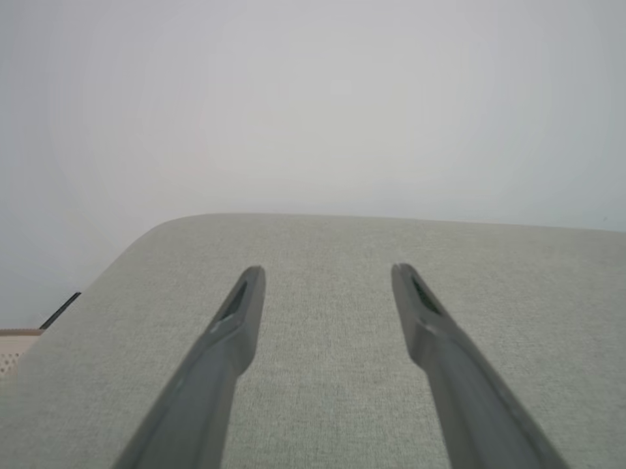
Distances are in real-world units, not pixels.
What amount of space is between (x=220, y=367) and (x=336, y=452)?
0.178m

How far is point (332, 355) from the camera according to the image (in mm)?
266

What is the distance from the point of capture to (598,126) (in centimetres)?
57.8

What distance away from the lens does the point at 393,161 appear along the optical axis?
62.7 cm

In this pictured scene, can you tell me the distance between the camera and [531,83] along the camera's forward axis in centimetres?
54.7

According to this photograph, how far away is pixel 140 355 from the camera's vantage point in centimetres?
27.8

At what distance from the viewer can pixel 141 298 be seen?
1.138 ft

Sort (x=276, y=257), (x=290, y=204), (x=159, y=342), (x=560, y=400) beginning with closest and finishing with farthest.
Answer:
(x=560, y=400)
(x=159, y=342)
(x=276, y=257)
(x=290, y=204)

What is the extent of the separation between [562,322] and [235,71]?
1.948ft

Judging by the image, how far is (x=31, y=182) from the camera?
0.658m

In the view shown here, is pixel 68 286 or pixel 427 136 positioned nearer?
pixel 427 136

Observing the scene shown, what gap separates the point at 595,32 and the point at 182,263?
774 millimetres

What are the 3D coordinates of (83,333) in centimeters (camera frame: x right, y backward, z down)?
(-21.9, -30.6, 9.5)

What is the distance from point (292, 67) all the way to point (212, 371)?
580mm

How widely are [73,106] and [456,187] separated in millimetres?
761

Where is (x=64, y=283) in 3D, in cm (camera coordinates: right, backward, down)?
(-60.3, -78.1, 11.8)

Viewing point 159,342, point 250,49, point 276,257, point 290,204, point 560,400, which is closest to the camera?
point 560,400

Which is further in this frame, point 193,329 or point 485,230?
point 485,230

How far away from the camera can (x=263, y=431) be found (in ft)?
0.721

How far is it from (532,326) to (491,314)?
1.42 inches

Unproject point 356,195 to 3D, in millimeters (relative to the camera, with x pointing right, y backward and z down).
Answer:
(89, -662, -82)

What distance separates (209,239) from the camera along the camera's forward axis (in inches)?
17.92

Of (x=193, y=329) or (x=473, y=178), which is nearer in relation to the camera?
(x=193, y=329)
